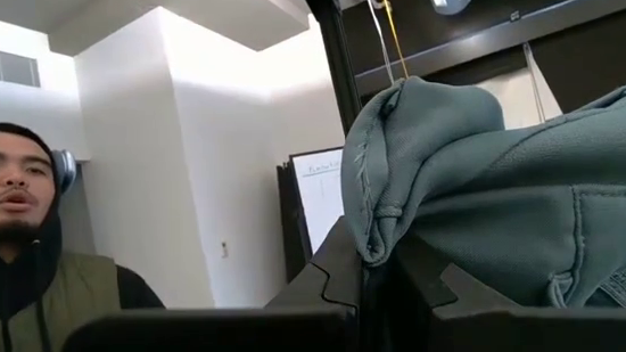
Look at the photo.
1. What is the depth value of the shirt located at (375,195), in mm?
92
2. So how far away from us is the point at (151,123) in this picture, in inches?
116.0
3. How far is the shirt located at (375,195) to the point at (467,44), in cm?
356.6
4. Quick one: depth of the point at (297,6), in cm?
343.7
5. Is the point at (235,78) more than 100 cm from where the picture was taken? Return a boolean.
true
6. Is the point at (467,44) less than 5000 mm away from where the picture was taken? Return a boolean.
true
